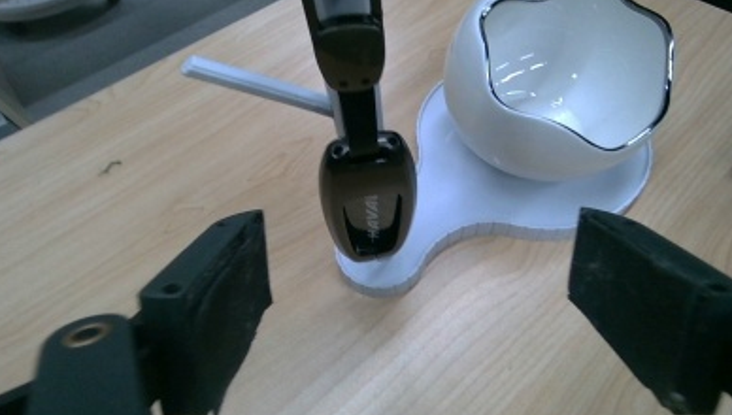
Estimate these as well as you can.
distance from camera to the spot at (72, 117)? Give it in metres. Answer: About 0.370 metres from the camera.
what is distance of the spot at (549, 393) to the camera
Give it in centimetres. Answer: The spot at (549, 393) sits about 21.8 centimetres away.
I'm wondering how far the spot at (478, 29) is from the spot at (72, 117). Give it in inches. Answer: Roughly 14.0 inches in a straight line.
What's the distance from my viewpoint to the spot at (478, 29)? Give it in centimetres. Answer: That's 22.0 centimetres.
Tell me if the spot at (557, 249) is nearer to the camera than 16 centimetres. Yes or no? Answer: No
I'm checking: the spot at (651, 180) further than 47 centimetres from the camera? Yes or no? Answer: No
